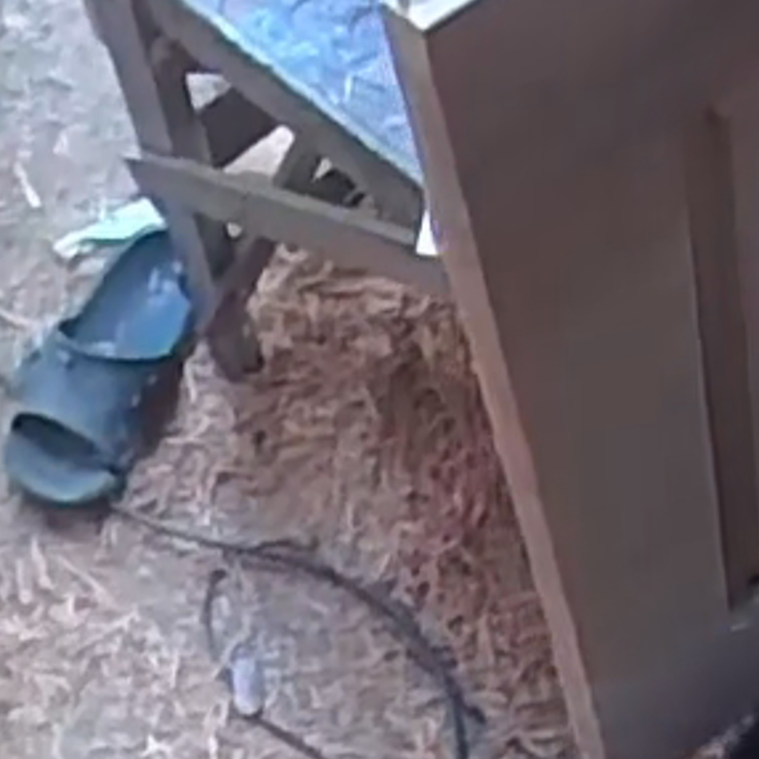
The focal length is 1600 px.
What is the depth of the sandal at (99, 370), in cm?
132.6
